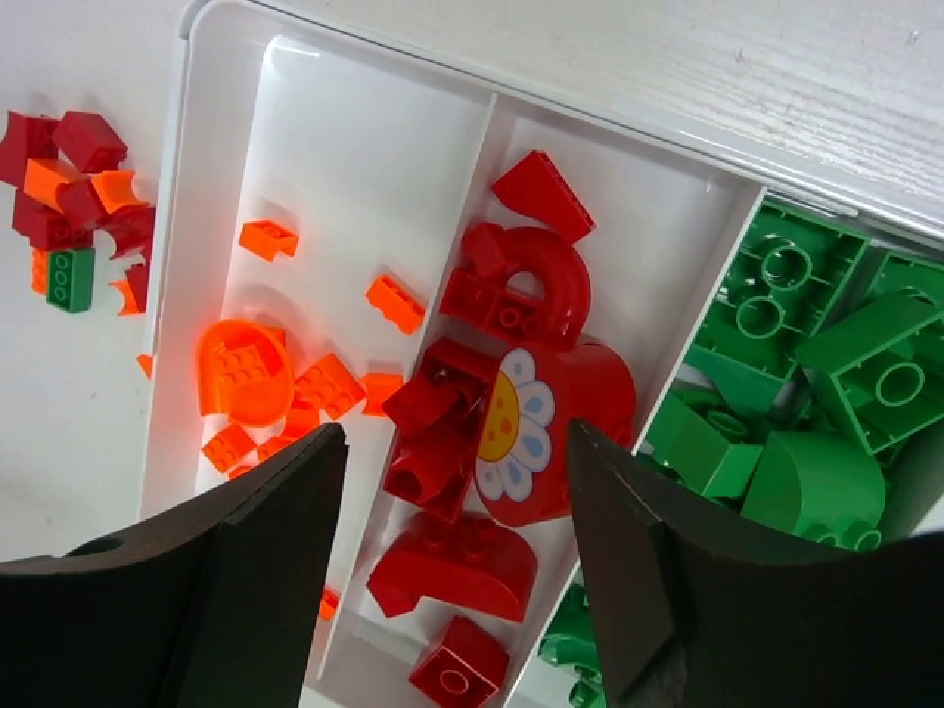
From the camera's spot, on which side of the small orange brick at (375,382) should I tell someone to look for the green brick at (70,266), left or right?
left
To tow the small orange lego at (263,236) over to the green brick at (70,266), which way should the robot drag it, left or right?
left
Plotting raw top-origin pixel (x, y) centers on a standard y-up chart, which point sits nearer the chart's bottom, the small orange brick at (375,382) or the small orange lego at (263,236)?
the small orange lego
Treating the image as a 2D array with row 0 at the bottom, is the small orange brick at (375,382) in a higher-numbered row than the small orange lego at (263,236)?
no
If someone blew on the small orange lego at (263,236) from the side facing the middle of the photo, which way would it drift in the image, left or right?
left
